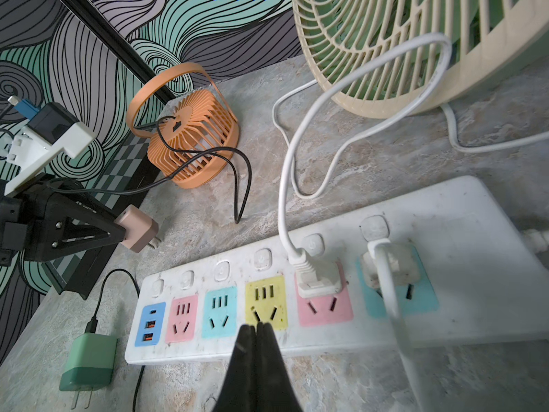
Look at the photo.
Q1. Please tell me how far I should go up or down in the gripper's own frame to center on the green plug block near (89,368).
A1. down by 17.2 cm

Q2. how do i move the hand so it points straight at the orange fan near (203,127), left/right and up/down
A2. left by 6.7 cm, up by 3.4 cm

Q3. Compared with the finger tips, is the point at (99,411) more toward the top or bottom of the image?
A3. bottom

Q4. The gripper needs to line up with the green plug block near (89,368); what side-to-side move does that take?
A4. left by 17.7 cm

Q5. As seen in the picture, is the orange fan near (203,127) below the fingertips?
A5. no

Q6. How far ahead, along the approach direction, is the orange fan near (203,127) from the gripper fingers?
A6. 25.6 cm

